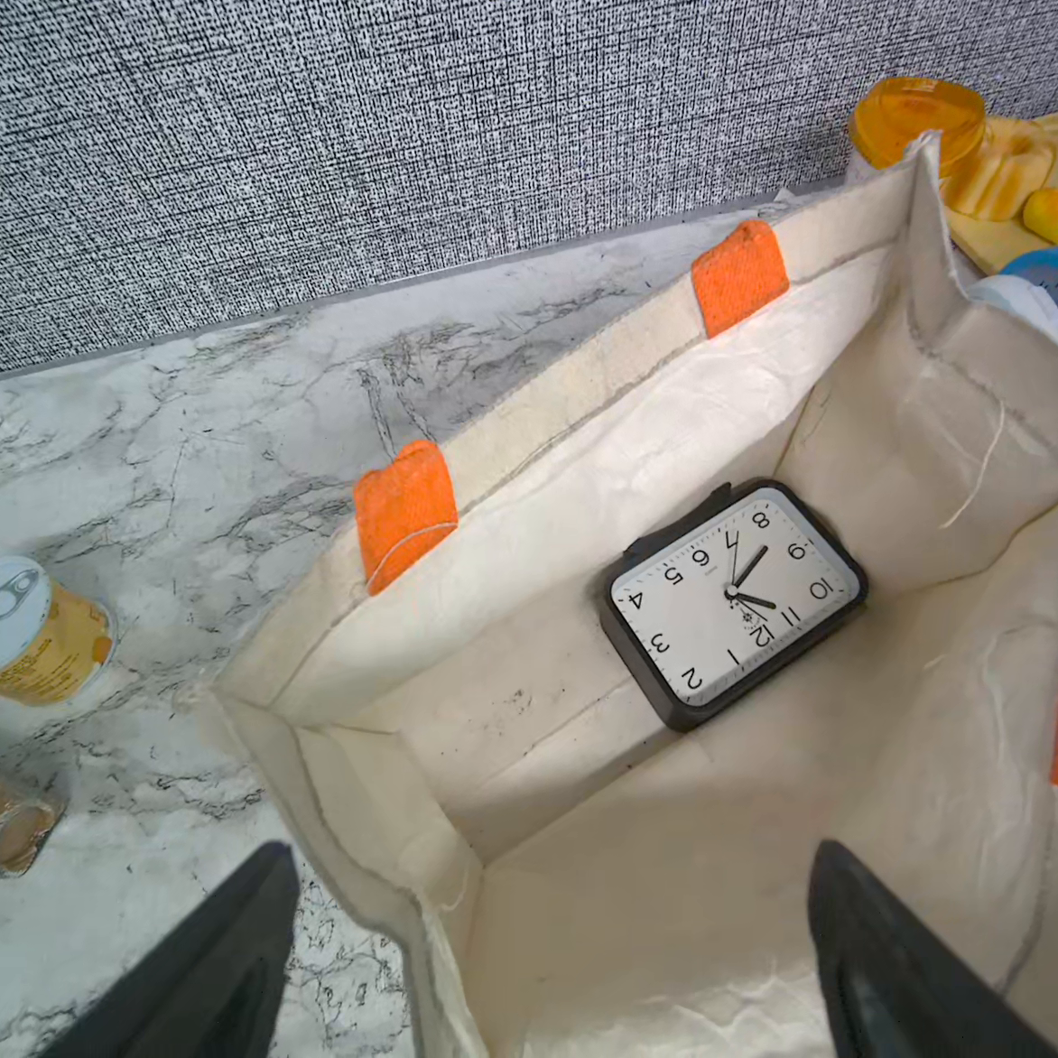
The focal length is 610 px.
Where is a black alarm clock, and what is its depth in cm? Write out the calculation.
Position in the image: (731, 589)
Opposite edges: (626, 663), (823, 524)
Size in pixels = sqrt((823 - 626)^2 + (663 - 524)^2) = 241 px
True size ≈ 15.2 cm
Distance = focal length * true size / size in pixels = 610 * 15.2 / 241 = 38.5 cm
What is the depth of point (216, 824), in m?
0.362
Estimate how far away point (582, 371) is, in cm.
23.0
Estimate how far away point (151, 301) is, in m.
0.551
